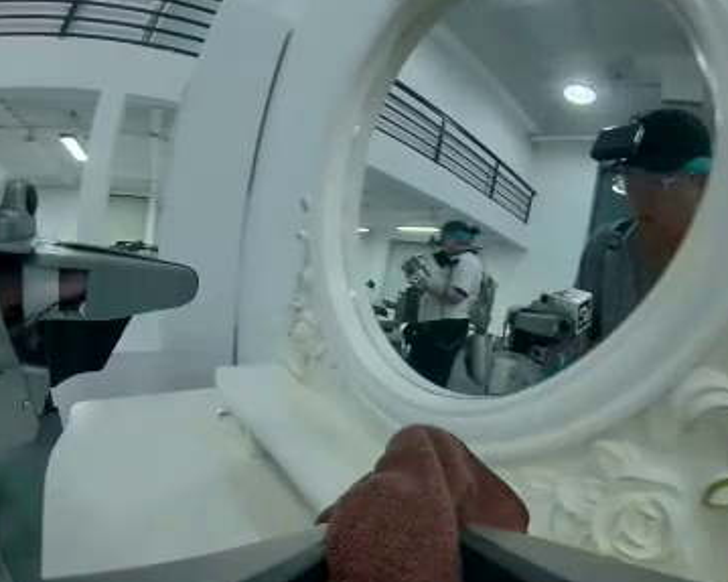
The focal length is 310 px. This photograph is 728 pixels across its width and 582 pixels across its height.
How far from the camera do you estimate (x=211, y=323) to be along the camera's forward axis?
0.975m

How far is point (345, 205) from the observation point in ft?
1.607

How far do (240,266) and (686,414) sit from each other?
3.492 ft

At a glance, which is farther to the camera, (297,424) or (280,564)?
(297,424)

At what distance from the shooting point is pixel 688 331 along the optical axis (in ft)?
0.402

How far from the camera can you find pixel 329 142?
0.510 metres

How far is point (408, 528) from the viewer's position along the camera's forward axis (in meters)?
0.070

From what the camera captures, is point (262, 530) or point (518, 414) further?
point (262, 530)

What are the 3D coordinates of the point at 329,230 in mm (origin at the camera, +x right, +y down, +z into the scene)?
(-53, -94, 486)

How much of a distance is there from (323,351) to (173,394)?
39.0 cm

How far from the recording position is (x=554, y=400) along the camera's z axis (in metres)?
0.186

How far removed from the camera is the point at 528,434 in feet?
0.628

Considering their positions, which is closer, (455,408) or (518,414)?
(518,414)

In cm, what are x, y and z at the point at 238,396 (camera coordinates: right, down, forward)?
(-20.1, 15.6, 44.9)

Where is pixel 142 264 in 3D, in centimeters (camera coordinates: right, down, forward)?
(-12.6, -2.0, 16.4)

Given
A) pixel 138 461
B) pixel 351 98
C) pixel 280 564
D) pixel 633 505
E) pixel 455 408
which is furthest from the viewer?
pixel 351 98

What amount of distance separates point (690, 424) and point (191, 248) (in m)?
1.102

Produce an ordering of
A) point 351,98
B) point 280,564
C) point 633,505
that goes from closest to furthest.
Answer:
1. point 280,564
2. point 633,505
3. point 351,98

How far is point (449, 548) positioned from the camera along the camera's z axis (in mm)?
66

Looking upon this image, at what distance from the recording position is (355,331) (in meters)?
0.410

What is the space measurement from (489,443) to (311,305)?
359mm

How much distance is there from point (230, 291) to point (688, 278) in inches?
42.02

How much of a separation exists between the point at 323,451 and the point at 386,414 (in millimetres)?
92
